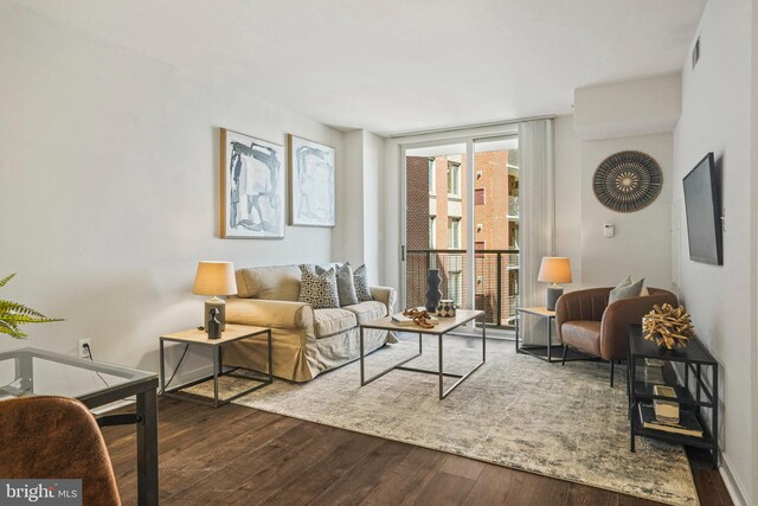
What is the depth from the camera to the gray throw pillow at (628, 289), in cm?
380.7
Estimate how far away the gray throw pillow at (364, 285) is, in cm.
494.5
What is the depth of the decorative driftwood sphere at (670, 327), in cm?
254.9
